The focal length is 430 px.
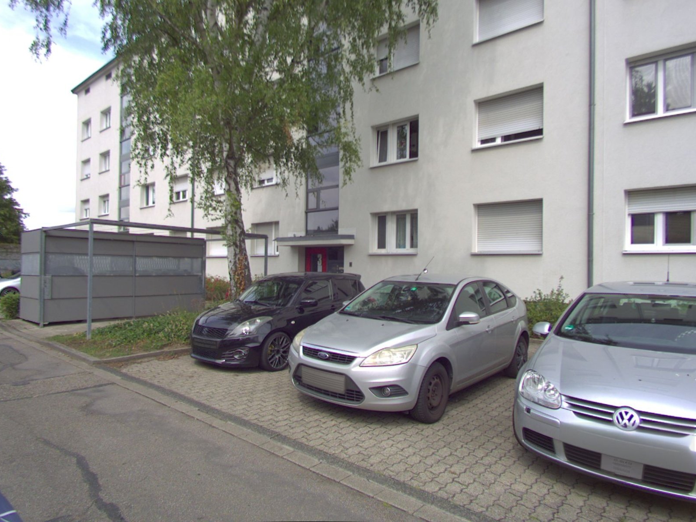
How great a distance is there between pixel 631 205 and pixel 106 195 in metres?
27.9

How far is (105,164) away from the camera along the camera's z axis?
2790cm

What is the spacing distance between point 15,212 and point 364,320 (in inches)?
1133

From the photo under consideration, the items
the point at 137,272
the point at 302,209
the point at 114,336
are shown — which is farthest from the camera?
the point at 302,209

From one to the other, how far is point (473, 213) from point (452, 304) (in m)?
7.38

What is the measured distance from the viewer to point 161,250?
1207 centimetres

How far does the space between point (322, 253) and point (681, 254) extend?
1000cm

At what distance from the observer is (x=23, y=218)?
25143mm

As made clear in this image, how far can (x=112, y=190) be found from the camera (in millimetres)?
26492

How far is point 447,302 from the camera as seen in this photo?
514cm

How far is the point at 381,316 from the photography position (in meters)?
5.15

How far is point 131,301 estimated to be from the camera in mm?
11394

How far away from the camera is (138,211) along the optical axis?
2415 cm

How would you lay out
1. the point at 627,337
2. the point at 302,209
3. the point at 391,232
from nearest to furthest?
the point at 627,337 < the point at 391,232 < the point at 302,209

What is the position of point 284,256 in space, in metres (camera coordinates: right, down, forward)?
(-2.42, -0.15, 16.43)

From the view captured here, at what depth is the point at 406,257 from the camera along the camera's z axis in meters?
13.1

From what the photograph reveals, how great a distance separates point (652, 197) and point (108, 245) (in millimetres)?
12829

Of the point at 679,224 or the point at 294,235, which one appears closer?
the point at 679,224

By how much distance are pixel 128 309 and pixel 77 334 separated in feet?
7.55

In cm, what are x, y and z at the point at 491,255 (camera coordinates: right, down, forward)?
(371, -15, 1158)

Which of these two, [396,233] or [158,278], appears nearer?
[158,278]

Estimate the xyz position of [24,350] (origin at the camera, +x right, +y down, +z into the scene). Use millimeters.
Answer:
(-5932, 1593, 7541)

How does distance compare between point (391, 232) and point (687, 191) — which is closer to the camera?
point (687, 191)
